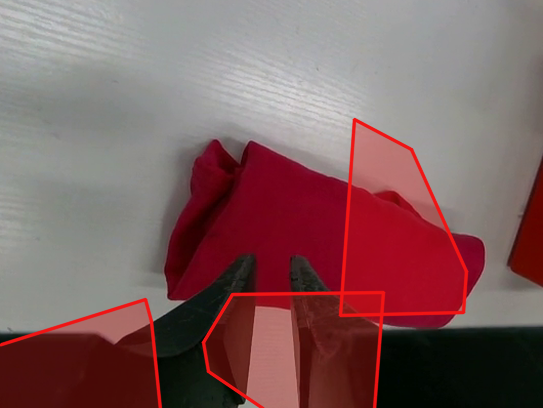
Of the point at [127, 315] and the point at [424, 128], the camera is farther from the point at [424, 128].
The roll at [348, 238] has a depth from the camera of 24.9cm.
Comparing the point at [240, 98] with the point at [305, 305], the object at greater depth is the point at [240, 98].
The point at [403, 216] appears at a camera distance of 26.6cm.
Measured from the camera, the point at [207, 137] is 23.6cm away.
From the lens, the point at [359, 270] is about 25.9cm away.
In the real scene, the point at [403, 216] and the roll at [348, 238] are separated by 4.7cm, point to point.
